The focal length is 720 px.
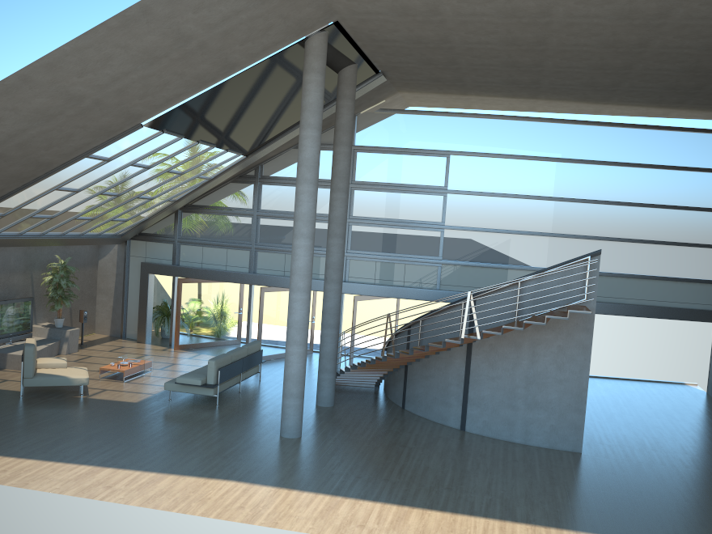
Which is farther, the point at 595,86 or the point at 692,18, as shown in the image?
the point at 595,86

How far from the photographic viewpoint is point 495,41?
12.6 metres

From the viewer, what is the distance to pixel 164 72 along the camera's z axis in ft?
36.4

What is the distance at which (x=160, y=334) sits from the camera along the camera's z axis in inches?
865

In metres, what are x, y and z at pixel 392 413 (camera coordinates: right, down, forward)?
(0.73, 2.97, 14.54)

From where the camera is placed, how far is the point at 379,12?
37.4ft

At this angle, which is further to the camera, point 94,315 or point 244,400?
point 94,315

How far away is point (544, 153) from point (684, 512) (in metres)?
9.97

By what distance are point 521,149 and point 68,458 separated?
40.8ft

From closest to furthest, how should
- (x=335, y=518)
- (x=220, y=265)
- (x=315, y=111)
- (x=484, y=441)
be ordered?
(x=335, y=518)
(x=315, y=111)
(x=484, y=441)
(x=220, y=265)

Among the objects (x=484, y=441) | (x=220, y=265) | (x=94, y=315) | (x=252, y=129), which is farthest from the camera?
(x=94, y=315)

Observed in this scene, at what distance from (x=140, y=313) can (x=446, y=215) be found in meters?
9.01

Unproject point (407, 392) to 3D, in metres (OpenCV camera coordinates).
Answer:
(1.07, 2.61, 14.84)

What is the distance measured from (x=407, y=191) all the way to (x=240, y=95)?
607 centimetres

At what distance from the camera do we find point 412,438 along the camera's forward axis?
506 inches

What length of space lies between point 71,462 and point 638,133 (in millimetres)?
14606

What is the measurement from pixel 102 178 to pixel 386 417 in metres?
7.44

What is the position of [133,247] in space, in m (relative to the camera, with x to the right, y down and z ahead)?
(-6.36, -0.56, 20.71)

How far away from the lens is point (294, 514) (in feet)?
30.2

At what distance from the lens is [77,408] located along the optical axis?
1334 centimetres

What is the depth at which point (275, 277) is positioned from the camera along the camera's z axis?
61.5 feet

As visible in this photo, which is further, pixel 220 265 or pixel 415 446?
pixel 220 265

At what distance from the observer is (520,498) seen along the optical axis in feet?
33.6
